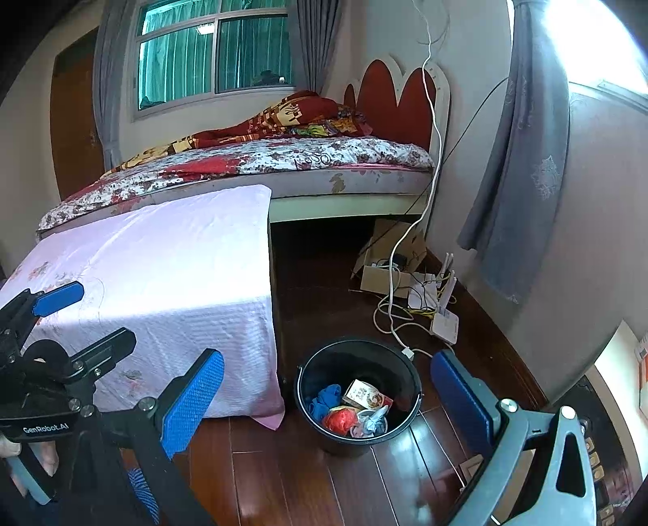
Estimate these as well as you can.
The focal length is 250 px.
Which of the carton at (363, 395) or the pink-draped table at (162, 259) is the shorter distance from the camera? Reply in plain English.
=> Of the carton at (363, 395) and the pink-draped table at (162, 259), the one in front from the camera's view is the pink-draped table.
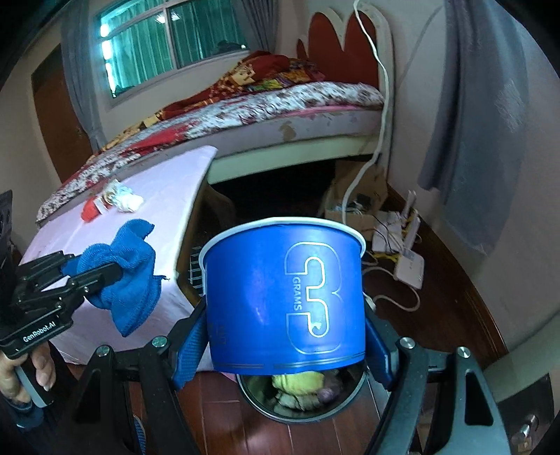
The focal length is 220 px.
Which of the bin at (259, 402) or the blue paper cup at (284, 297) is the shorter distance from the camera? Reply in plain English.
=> Of the bin at (259, 402) and the blue paper cup at (284, 297), the one in front from the camera's view is the blue paper cup.
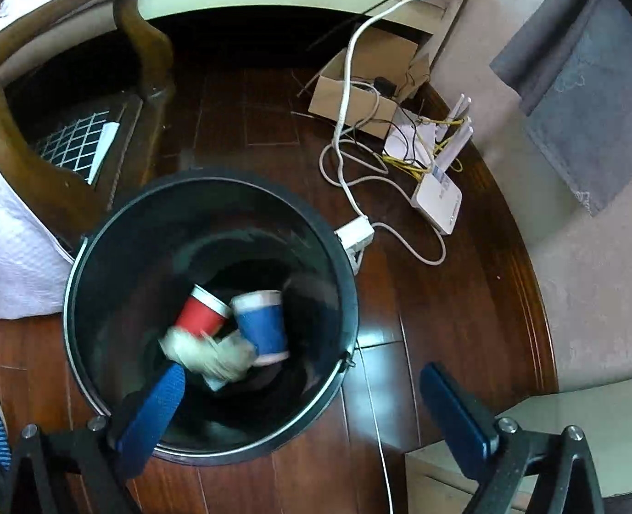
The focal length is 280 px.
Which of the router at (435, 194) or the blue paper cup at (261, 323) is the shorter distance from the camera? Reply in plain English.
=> Of the router at (435, 194) and the blue paper cup at (261, 323), the one in front from the camera's view is the blue paper cup.
